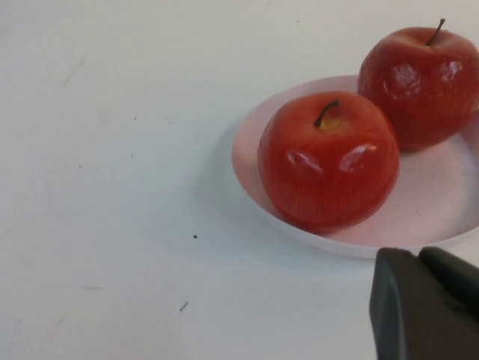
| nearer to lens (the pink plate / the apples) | apples |
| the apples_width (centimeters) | 7.5 |
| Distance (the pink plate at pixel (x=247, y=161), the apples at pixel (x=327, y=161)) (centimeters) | 11.0 |
